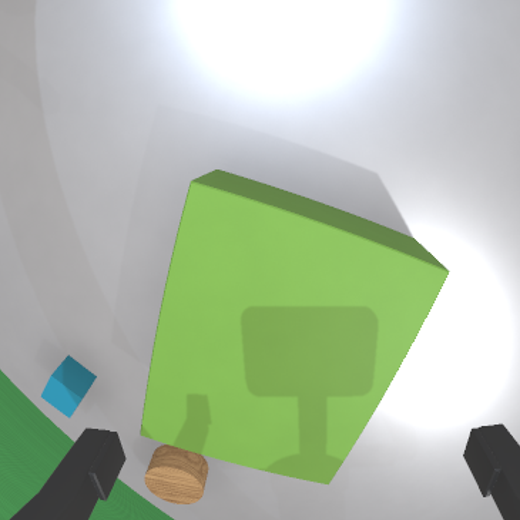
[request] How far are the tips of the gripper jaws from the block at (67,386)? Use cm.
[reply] approx 24.8 centimetres
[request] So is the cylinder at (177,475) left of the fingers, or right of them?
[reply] That's left.
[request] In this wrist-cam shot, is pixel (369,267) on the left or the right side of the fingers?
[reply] Should be right.
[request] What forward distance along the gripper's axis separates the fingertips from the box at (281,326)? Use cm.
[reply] Around 10.5 centimetres to go.
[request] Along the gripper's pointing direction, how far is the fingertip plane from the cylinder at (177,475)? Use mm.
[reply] I'd say 154 millimetres.
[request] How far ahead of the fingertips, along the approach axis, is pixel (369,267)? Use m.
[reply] That'd be 0.103 metres.
